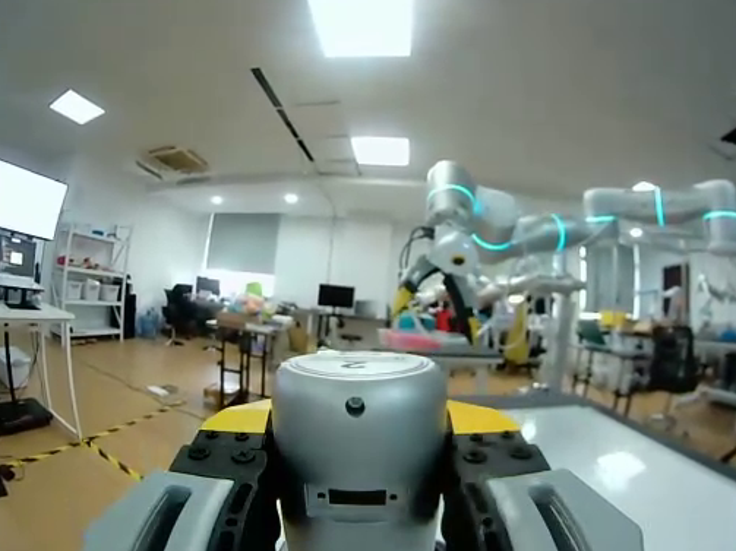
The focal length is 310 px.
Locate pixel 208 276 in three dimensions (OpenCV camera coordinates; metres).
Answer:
(-2.834, 0.035, 5.014)

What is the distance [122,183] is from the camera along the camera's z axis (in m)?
3.501

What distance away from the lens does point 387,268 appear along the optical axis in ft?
15.798

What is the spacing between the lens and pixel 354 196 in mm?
4483

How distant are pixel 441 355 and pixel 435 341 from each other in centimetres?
11.3

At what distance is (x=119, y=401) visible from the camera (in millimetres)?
1675

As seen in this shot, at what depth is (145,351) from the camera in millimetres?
3230

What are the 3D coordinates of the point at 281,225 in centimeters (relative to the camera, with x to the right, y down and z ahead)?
(-144.9, -83.3, 503.3)

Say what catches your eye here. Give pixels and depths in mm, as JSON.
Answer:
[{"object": "probe", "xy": [359, 452], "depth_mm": 70}]

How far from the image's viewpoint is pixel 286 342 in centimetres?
353.5

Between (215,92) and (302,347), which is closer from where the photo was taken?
(215,92)

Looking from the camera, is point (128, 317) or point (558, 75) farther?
point (128, 317)

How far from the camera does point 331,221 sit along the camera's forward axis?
4.975 m

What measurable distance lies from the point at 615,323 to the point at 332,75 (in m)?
4.795

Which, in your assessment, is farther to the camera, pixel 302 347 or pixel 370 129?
pixel 302 347

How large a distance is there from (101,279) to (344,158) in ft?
12.922

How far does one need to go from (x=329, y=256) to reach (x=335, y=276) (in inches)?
13.51

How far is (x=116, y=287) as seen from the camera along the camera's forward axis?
3.435m
